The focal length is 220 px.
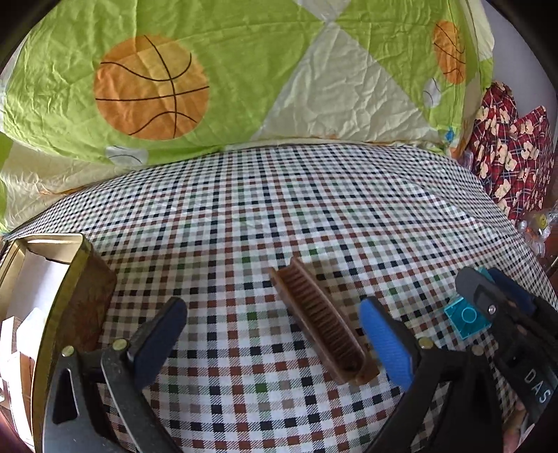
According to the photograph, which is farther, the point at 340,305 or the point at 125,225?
the point at 125,225

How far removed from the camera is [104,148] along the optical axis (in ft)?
0.703

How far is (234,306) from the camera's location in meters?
0.139

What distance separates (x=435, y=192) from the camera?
0.797 feet

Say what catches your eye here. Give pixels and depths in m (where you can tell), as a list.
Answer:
- open gold tin (78, 265)
- brown wooden comb (321, 324): 0.116 m

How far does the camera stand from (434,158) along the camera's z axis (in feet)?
1.013

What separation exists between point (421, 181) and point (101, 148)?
475 mm

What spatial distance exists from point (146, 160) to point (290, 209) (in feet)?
0.758

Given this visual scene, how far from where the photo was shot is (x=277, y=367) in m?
0.110

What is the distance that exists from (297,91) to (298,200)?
0.160m

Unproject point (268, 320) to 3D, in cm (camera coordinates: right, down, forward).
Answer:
(-0.3, 5.4, 13.3)

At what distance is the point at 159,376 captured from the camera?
0.101 meters

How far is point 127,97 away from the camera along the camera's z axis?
0.571 feet

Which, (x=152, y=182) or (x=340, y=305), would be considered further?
(x=152, y=182)

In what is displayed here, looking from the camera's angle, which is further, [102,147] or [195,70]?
[102,147]

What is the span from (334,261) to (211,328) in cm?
10.5

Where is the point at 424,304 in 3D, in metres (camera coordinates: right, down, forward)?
(0.121, 0.053, 0.132)

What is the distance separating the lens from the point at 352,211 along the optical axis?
0.683 feet
